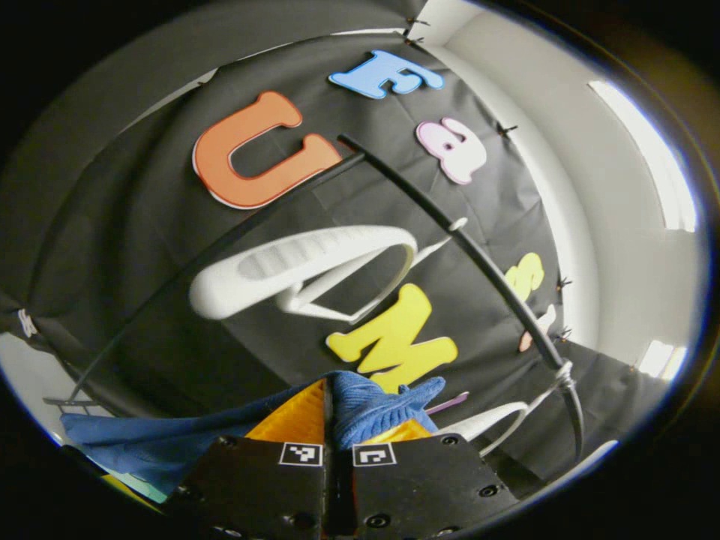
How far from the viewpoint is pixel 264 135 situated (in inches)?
17.63

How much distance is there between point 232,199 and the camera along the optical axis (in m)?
0.441

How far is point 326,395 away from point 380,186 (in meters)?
0.523

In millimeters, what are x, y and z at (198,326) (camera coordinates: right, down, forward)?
(-374, 151, 454)

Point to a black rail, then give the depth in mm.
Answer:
(462, 240), 234 mm

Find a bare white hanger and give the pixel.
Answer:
(304, 262)

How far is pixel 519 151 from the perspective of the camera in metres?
0.682

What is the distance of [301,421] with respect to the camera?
87 mm

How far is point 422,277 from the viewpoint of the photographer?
579 mm

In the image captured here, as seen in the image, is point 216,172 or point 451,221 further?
point 216,172

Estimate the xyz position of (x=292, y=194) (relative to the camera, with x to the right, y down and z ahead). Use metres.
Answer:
(-0.078, -0.101, 0.260)

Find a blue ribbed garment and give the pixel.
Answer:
[379, 405]

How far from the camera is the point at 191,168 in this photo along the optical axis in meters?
0.401

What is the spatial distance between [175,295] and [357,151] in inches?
19.86

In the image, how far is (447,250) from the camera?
0.594 m

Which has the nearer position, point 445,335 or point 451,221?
point 451,221

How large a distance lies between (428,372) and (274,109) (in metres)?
0.903

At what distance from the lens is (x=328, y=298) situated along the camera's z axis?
529mm

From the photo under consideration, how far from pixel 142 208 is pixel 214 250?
40.7cm
